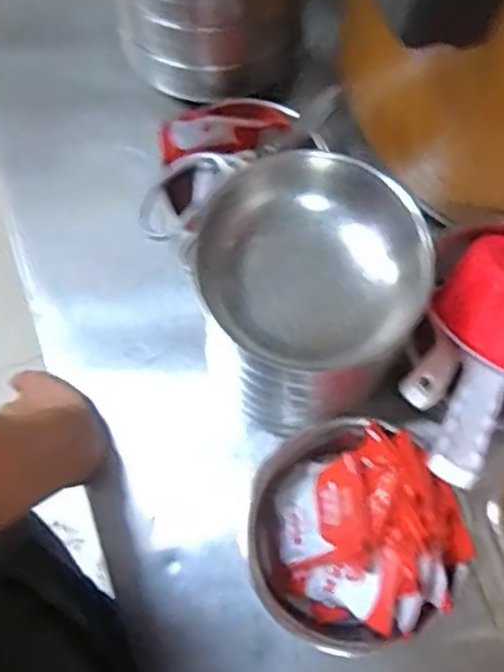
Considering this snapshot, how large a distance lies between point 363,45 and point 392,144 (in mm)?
81

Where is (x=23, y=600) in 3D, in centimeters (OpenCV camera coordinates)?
(-13.9, 16.1, 48.6)

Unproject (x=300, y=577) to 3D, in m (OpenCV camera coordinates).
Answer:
(0.036, 0.177, 0.578)

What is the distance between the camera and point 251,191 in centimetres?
48.0

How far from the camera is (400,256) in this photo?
441mm

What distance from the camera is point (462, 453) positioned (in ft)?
1.57

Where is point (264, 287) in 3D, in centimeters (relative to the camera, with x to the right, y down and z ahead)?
(0.8, -3.1, 50.1)

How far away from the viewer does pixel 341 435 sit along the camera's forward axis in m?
0.60

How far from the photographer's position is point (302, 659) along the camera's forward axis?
57.6 centimetres

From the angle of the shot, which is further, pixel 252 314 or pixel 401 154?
pixel 401 154

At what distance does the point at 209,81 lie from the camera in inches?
26.06

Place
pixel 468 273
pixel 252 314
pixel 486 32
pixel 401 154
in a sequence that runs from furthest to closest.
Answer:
pixel 401 154, pixel 468 273, pixel 252 314, pixel 486 32

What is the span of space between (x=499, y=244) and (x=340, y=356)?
18.0cm

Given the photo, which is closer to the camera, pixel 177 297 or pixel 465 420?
pixel 465 420

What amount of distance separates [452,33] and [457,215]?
0.20 m

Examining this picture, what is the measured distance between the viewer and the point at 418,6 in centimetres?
40.2

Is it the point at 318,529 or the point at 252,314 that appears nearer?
the point at 252,314

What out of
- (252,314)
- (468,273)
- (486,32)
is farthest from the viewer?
(468,273)

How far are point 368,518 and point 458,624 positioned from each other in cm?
12.0

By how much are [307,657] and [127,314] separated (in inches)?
12.31

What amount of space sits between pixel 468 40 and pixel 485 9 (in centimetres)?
2.3

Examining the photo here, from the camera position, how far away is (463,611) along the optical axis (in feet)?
1.88

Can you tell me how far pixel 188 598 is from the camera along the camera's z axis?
0.60m
